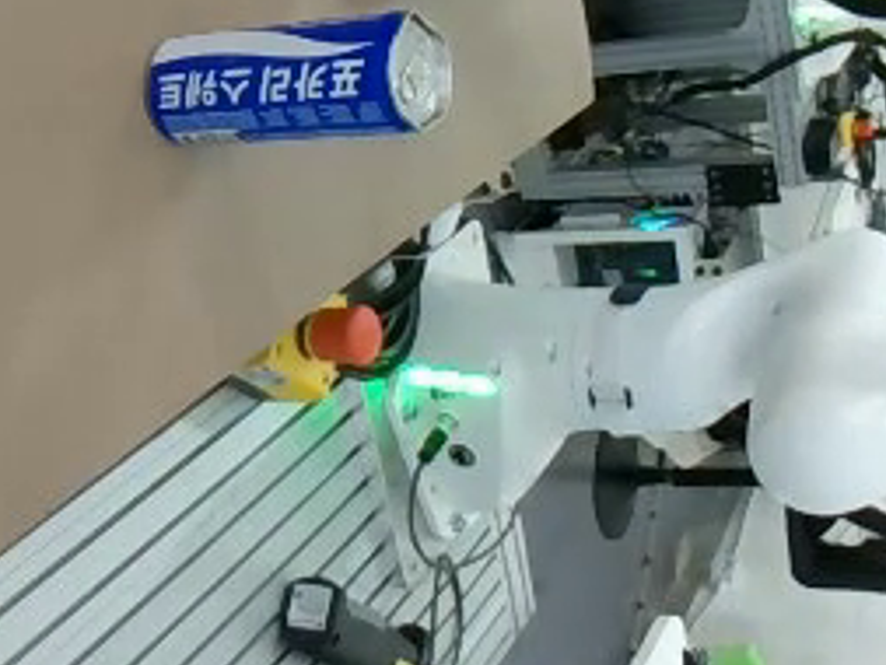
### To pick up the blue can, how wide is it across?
Probably around 51 millimetres.

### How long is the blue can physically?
139 millimetres or so.

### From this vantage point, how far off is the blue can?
521 millimetres or so.

